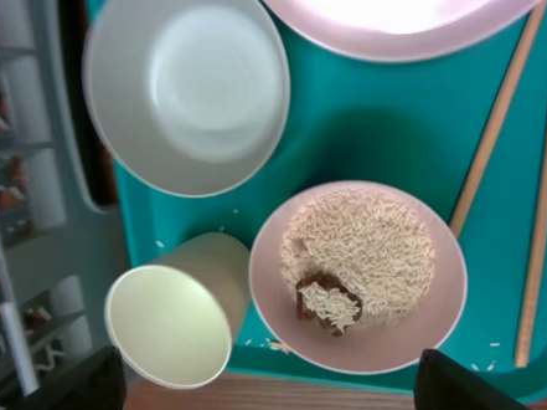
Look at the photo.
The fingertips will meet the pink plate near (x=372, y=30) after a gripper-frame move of 5.6 cm to the right, 7.5 cm up and 16.9 cm forward.
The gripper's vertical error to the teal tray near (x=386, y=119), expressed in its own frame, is 2.7 cm up.
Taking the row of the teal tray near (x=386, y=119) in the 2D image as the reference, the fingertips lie below it.
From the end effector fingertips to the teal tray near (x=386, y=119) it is 18.5 cm.
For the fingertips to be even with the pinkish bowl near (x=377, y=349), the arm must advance 12.1 cm.
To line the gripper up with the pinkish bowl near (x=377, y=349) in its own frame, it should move 6.7 cm to the right and 10.3 cm down.
